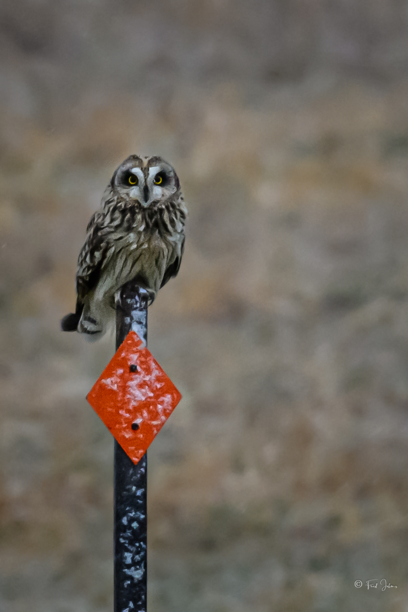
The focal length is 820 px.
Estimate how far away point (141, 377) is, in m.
0.999
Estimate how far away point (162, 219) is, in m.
1.384
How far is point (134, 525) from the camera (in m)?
0.987
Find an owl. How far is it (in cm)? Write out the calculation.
Position in the image: (129, 241)
Edges: (83, 333), (166, 162)
Size in pixels = sqrt((166 - 83)^2 + (333 - 162)^2) = 190 px
Actual size ≈ 32.0 cm
Depth = focal length * actual size / size in pixels = 820 * 32.0 / 190 = 138.1 cm
